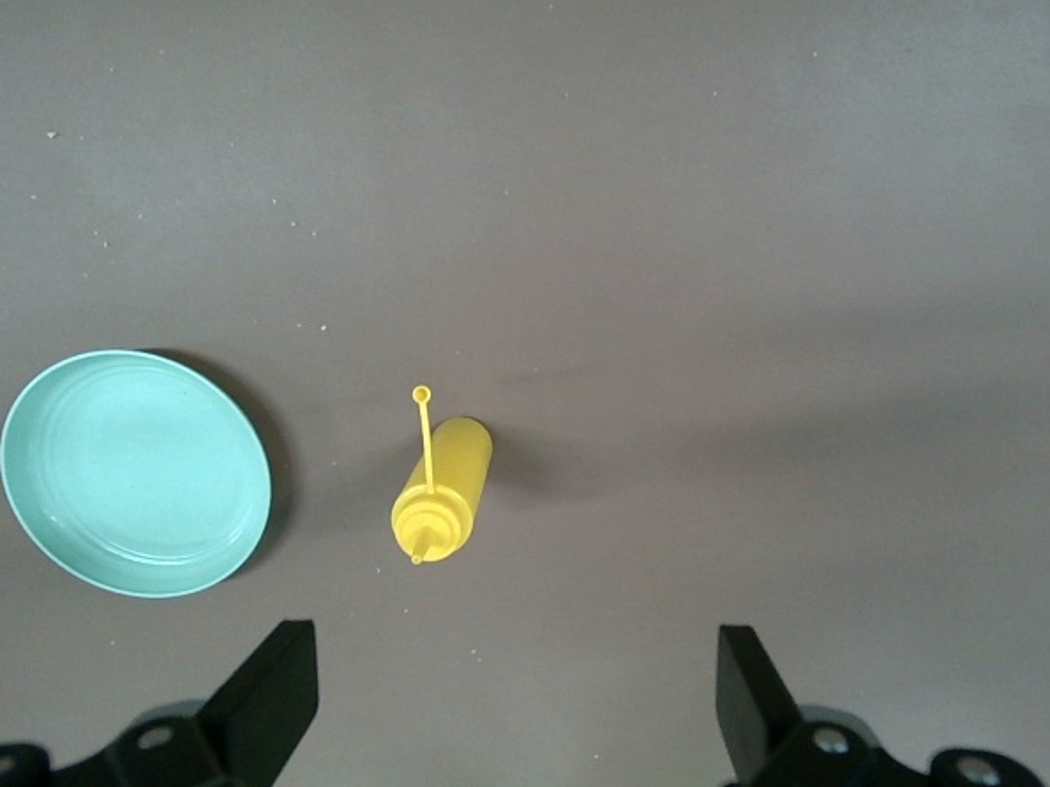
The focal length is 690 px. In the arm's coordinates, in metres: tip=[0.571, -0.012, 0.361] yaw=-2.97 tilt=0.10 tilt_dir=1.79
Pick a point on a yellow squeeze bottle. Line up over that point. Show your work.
Yellow squeeze bottle: at (442, 489)
Going straight down, the gripper lands at: (547, 366)
Offset right in the image: about -0.060 m
Offset up in the image: about -0.045 m
Image right, in the arm's axes = (cos(yaw), sin(yaw)) = (cos(-2.97), sin(-2.97)) = (-0.985, -0.171)
Image up, in the arm's axes = (-sin(yaw), cos(yaw)) = (0.171, -0.985)
Move = offset right * image right + offset up * image up = -0.060 * (-0.985, -0.171) + (-0.045) * (0.171, -0.985) = (0.051, 0.055) m
New position = tip + move = (0.571, -0.012) + (0.051, 0.055) = (0.622, 0.043) m
Distance to move = sqrt(0.051^2 + 0.055^2) = 0.075 m
Lined up before the move (within 0.02 m)? 0.075 >= 0.02, so no
